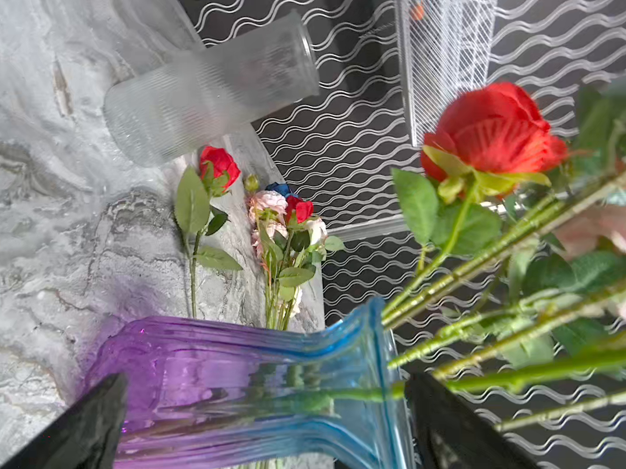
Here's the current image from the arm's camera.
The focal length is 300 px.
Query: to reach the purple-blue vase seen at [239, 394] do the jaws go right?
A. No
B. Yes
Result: A
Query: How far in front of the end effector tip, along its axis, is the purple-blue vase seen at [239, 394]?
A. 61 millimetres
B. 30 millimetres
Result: A
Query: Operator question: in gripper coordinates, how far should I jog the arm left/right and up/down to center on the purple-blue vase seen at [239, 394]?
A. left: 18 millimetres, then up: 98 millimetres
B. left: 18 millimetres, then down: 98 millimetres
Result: B
